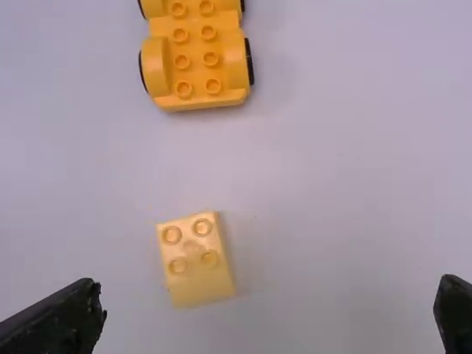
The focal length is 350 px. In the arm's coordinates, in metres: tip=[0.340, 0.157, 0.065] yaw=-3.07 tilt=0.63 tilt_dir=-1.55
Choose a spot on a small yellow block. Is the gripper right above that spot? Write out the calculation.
Small yellow block: at (195, 261)
Where the gripper would land: (263, 264)
Offset right in the image ≈ -0.035 m
Offset up in the image ≈ 0.004 m
Image right, in the arm's axes = (cos(yaw), sin(yaw)) = (cos(-3.07), sin(-3.07)) = (-0.997, -0.072)
Image up, in the arm's axes = (-sin(yaw), cos(yaw)) = (0.072, -0.997)
Move = offset right × image right + offset up × image up = -0.035 × (-0.997, -0.072) + 0.004 × (0.072, -0.997) = (0.035, -0.001) m
New position = tip + move = (0.340, 0.157) + (0.035, -0.001) = (0.375, 0.156) m
Distance to move = √(0.035² + (-0.001)²) = 0.035 m
Lined up (within 0.02 m)? 0.035 ≥ 0.02, so no
